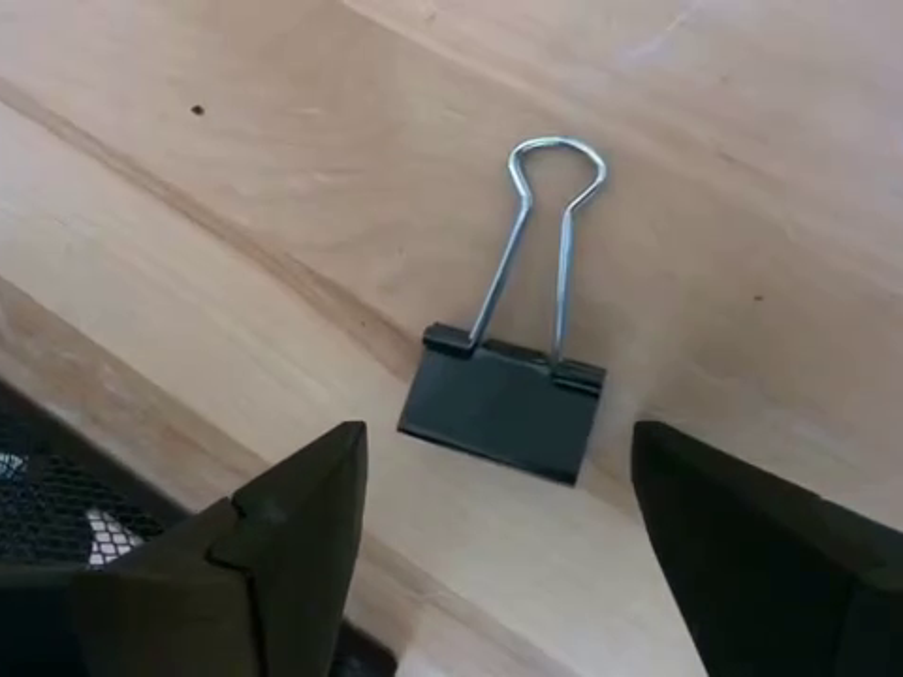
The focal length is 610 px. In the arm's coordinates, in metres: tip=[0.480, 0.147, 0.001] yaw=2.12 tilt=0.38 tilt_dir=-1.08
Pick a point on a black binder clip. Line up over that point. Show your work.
Black binder clip: at (503, 397)
Where the gripper would land: (500, 444)
Offset right in the picture ~ 0.000 m
Offset up in the picture ~ 0.009 m
Picture right, in the arm's axes = (cos(yaw), sin(yaw)) = (cos(2.12), sin(2.12)) = (-0.522, 0.853)
Picture up, in the arm's axes = (-sin(yaw), cos(yaw)) = (-0.853, -0.522)
Move = offset right * picture right + offset up * picture up = 0.000 * (-0.522, 0.853) + 0.009 * (-0.853, -0.522) = (-0.008, -0.005) m
Target = tip + move = (0.480, 0.147) + (-0.008, -0.005) = (0.472, 0.142) m
Length of the move = sqrt((-0.008)**2 + (-0.005)**2) = 0.009 m
Lined up already (within 0.02 m)? 0.009 < 0.02, so yes
